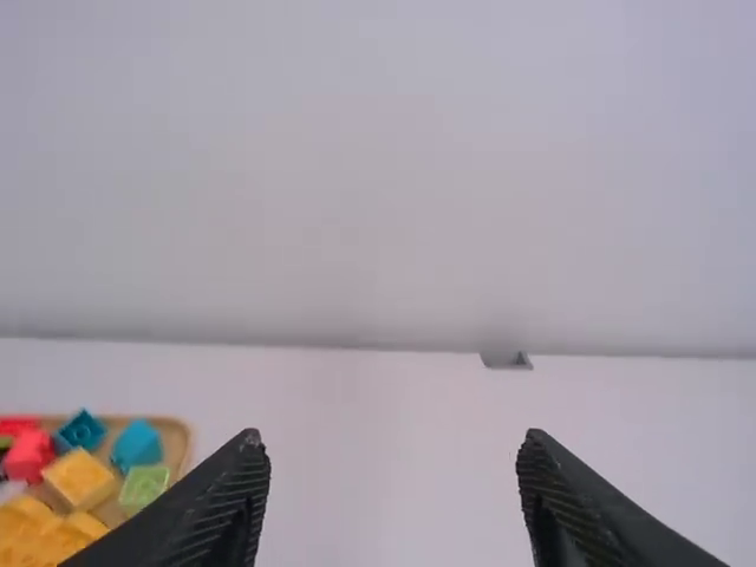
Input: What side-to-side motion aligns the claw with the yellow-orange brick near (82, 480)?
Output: Left: 24.9 centimeters.
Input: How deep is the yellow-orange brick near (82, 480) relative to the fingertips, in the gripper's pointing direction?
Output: 19.4 centimeters.
